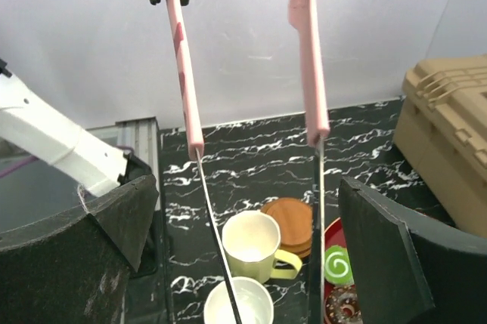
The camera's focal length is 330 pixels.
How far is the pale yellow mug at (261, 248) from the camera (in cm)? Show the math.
Physical size ~ 10.2 cm
Edge pixels: (251, 210), (269, 278)
Size in the image = sqrt((269 - 251)**2 + (278 - 210)**2) = 70 px
Distance from the camera = focal length * physical size / size in the image = 330 * 10.2 / 70 = 48.1 cm
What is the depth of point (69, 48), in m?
0.65
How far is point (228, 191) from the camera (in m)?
0.66
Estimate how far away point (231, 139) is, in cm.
77.0
